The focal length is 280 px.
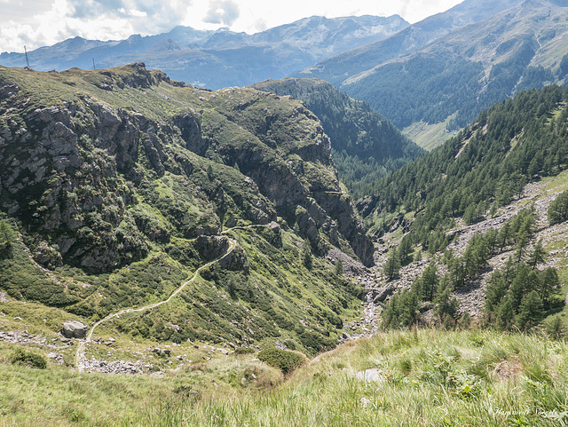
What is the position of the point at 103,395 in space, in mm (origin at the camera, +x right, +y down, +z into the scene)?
(-11251, 11334, 17188)

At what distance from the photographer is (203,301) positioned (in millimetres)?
65688

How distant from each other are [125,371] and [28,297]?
23038 millimetres

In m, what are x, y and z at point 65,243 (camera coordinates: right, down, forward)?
(-44.16, 6.09, 55.69)

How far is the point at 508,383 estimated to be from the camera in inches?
180

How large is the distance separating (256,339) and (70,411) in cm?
5630

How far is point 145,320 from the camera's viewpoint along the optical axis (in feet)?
163

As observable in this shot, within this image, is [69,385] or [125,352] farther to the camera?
[125,352]

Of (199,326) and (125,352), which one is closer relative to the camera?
(125,352)

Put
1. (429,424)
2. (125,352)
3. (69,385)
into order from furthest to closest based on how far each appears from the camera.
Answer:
1. (125,352)
2. (69,385)
3. (429,424)

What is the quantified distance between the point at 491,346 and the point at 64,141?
8735cm

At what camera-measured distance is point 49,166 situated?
204 feet

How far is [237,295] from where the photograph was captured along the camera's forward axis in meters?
78.6

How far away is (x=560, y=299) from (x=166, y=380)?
6677cm

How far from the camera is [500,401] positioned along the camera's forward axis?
13.2 feet

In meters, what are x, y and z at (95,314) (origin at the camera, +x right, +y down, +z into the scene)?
(-31.32, 16.80, 45.81)

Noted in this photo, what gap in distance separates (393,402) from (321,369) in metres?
5.21

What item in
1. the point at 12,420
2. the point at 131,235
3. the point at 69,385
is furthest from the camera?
the point at 131,235

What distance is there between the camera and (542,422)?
3264mm

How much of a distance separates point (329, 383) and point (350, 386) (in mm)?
1242

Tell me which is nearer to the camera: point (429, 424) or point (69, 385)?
point (429, 424)

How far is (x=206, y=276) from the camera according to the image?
253 feet

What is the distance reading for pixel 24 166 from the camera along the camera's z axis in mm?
59719
